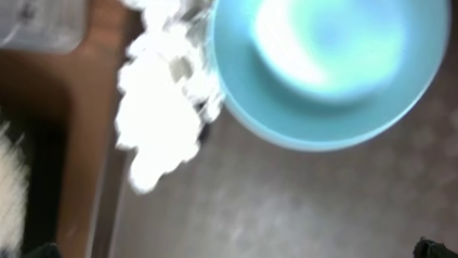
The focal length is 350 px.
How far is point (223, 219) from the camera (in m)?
0.261
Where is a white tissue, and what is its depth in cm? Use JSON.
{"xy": [159, 114], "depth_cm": 24.2}
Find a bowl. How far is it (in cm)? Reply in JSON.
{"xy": [331, 50], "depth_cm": 22.1}
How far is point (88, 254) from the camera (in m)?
0.298
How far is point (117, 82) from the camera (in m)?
0.278
